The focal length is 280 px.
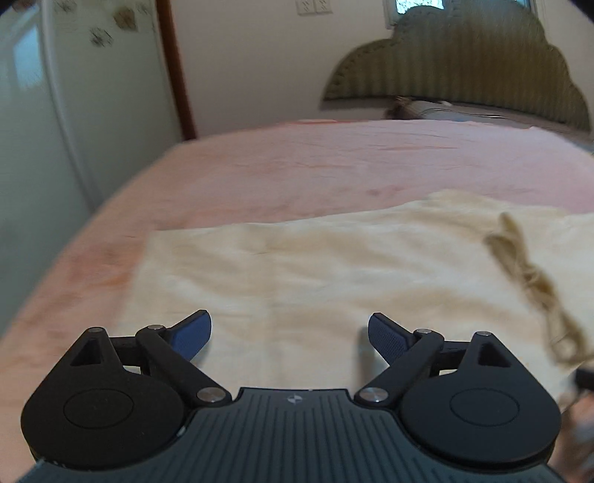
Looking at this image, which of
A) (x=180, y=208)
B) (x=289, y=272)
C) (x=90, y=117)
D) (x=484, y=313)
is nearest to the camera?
(x=484, y=313)

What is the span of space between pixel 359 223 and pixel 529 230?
7.11 inches

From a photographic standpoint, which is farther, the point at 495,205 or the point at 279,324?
the point at 495,205

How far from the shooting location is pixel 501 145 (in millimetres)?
477

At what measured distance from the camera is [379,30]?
3.550 ft

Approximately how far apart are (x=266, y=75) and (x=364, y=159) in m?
1.207

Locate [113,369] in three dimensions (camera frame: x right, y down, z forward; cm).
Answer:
(-5.1, 3.4, 6.1)

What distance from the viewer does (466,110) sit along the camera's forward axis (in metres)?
1.085

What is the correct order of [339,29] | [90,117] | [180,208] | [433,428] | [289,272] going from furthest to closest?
[339,29], [90,117], [180,208], [289,272], [433,428]

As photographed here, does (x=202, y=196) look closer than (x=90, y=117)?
Yes

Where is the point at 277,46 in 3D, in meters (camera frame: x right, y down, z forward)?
(-0.093, -1.101, 1.198)

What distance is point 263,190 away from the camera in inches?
14.32

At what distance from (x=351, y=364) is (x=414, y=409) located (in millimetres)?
109

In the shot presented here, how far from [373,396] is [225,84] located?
166.7 centimetres

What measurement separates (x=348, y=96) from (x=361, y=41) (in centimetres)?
34.2

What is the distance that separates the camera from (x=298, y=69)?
1.270 meters

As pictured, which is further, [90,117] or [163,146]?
[163,146]

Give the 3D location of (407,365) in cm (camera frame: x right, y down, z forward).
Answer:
(3.4, 3.5, 7.3)

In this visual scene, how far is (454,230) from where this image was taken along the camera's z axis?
8.75 inches

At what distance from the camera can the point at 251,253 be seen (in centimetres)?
25.2

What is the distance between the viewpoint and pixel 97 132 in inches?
30.62

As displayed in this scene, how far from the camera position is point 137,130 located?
1036 mm

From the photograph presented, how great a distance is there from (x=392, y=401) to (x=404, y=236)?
19.8cm
